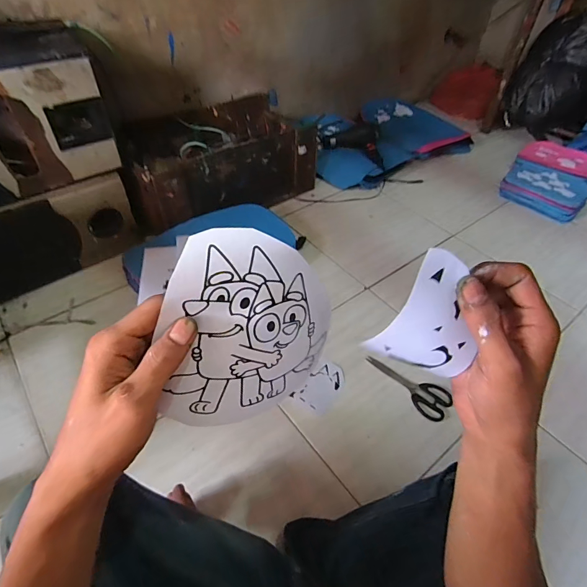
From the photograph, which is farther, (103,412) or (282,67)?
(282,67)

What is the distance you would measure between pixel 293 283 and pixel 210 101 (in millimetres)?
1181

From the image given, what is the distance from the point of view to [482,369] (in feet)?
0.829

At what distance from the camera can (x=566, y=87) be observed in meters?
1.448

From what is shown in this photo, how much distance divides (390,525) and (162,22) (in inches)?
50.64

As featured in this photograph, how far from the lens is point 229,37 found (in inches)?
46.13

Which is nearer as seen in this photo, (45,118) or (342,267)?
(45,118)

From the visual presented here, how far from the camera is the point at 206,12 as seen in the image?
1.083 m

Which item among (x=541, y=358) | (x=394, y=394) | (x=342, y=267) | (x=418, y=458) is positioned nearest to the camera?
(x=541, y=358)

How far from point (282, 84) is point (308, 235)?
65.9 centimetres

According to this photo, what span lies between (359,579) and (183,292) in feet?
1.592

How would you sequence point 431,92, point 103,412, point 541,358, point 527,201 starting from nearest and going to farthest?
point 103,412 < point 541,358 < point 527,201 < point 431,92

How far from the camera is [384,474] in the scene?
26.72 inches

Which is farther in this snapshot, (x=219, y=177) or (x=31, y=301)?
(x=219, y=177)

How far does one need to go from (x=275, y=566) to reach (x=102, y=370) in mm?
425

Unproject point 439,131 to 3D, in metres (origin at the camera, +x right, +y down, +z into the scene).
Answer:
(0.630, -0.700, 1.617)

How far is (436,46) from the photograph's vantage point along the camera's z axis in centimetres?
170.0

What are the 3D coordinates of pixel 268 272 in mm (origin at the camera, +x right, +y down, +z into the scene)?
(-18, -15, 264)

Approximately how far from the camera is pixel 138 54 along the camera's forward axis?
1042mm

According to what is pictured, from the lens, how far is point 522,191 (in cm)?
128.7

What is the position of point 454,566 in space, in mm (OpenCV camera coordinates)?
(151, 255, 351)

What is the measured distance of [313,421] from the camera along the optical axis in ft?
2.470

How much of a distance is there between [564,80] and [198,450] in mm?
1818
